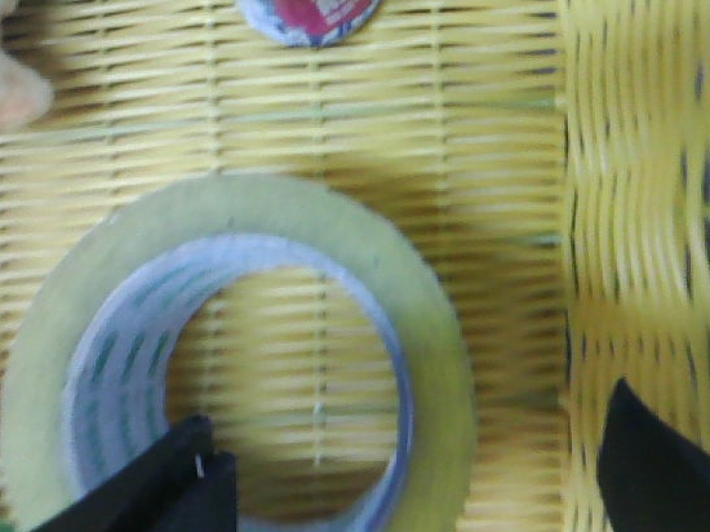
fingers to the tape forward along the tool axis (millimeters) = 35
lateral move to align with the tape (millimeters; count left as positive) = +78
